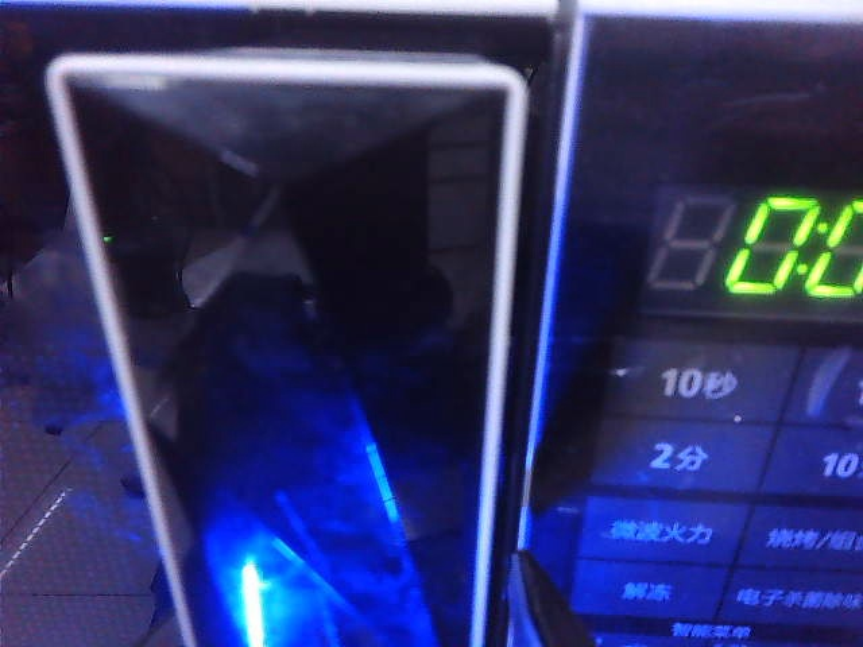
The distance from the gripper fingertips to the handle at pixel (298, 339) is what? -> 0.054 m.
